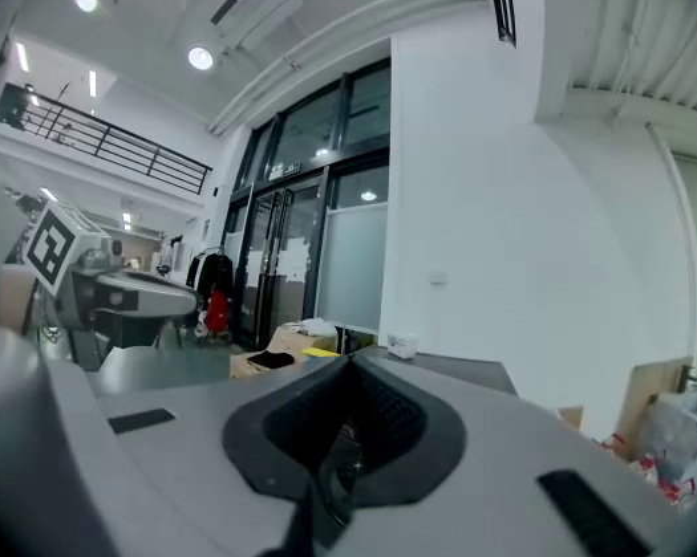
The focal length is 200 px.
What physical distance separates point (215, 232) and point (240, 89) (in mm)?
3269

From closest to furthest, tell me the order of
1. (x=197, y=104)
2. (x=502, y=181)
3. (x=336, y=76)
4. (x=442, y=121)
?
(x=502, y=181), (x=442, y=121), (x=336, y=76), (x=197, y=104)

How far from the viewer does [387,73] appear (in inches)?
81.88

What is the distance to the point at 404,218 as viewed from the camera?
139.2 cm

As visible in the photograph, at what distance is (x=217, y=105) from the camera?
332.9 centimetres

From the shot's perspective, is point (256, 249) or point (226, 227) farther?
point (226, 227)

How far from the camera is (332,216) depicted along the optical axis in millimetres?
2227

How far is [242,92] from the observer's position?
111.57 inches

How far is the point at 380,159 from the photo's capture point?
1966 millimetres

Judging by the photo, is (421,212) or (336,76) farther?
(336,76)

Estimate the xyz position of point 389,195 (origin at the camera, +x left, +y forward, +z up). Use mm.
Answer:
(-323, 1462, 650)

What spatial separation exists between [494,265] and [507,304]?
24.6cm

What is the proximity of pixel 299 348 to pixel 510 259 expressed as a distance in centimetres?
164.0

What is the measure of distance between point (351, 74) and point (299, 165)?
1.962 m

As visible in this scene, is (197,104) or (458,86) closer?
(458,86)

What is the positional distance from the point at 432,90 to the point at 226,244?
4101 millimetres

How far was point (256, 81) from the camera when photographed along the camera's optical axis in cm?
261.6

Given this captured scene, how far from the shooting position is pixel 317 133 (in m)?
2.645

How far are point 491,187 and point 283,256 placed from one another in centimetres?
240.7

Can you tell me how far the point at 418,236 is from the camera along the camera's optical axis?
1323 mm

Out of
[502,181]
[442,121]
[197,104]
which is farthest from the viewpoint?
[197,104]

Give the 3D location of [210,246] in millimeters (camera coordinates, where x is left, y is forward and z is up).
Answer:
(2724, 3487, 586)

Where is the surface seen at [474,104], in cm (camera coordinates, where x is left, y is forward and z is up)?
(-101.8, 108.0, 139.5)
